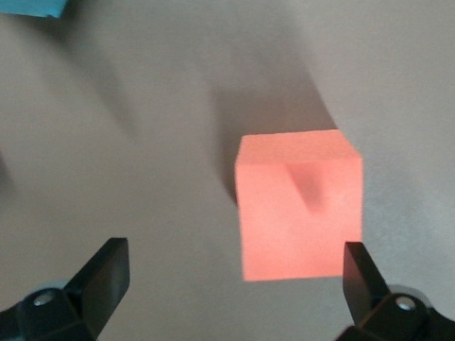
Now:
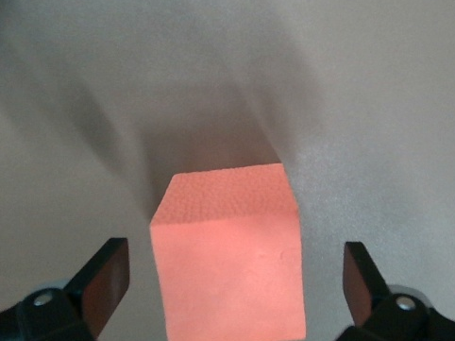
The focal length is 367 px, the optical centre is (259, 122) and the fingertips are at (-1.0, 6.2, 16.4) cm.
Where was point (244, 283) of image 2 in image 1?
[312, 221]
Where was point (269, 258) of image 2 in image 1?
[334, 200]
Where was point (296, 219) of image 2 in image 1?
[359, 167]
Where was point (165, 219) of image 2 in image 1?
[247, 162]
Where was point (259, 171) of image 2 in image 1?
[319, 134]
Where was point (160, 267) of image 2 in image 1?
[241, 202]
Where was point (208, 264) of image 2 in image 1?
[281, 202]
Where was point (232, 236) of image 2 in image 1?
[304, 178]
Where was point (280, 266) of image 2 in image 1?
[343, 207]
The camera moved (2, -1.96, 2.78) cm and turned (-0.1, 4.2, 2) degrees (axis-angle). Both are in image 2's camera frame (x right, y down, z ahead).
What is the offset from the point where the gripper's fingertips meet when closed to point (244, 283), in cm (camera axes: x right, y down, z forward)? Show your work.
Same point in image 1: (312, 221)
Lens distortion: small
Without the rotation = (312, 221) rotated by (0.1, -4.2, -2) degrees = (288, 218)
Disparity in y = 218 - 283 = -65 px
Pixels from centre = 218 - 122 = 96 px
Depth = (focal length * move down - pixels from centre * move ahead) / disparity = (367 * (-1.96) - 96 * 2.78) / (-65) = (-719.32 - 266.88) / (-65) = -986.2 / (-65) = 15.2 cm
Right of the camera = (x - centre x) * depth / focal length = (244 - 259) * 15.2 / 367 = -0.6 cm
Down from the camera = (y - centre y) * depth / focal length = (283 - 122) * 15.2 / 367 = 6.7 cm
From the fingertips = (right, down, depth) - fingertips = (-0.6, 6.7, 15.2) - (-1.0, 6.2, 16.4) = (0.4, 0.5, -1.2) cm
If I closed now, would that point be between the fingertips? yes
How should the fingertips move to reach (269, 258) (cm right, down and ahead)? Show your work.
Same point in image 1: (334, 200)
Lens distortion: small
Without the rotation = (334, 200) rotated by (0.1, -4.2, -2) degrees = (309, 196)
Disparity in y = 196 - 258 = -62 px
Pixels from centre = 196 - 122 = 74 px
Depth = (focal length * move down - pixels from centre * move ahead) / disparity = (367 * (-1.96) - 74 * 2.78) / (-62) = (-719.32 - 205.72) / (-62) = -925.04 / (-62) = 14.9 cm
Right of the camera = (x - centre x) * depth / focal length = (269 - 259) * 14.9 / 367 = 0.4 cm
Down from the camera = (y - centre y) * depth / focal length = (258 - 122) * 14.9 / 367 = 5.5 cm
From the fingertips = (right, down, depth) - fingertips = (0.4, 5.5, 14.9) - (-1.0, 6.2, 16.4) = (1.4, -0.7, -1.5) cm
If I closed now, would that point be between the fingertips? yes
